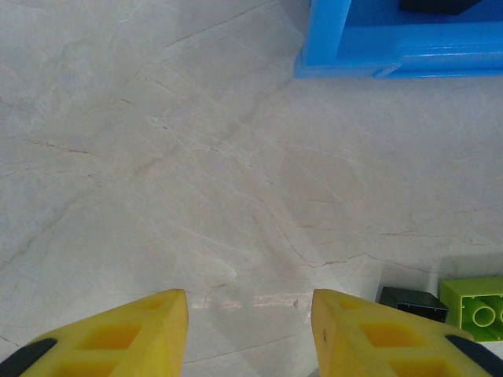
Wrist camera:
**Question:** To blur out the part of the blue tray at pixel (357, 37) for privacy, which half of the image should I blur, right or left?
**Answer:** right

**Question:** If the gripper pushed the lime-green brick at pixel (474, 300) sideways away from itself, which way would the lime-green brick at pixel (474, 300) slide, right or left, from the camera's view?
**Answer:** right

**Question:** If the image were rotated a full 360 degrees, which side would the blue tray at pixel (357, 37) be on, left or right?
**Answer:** right

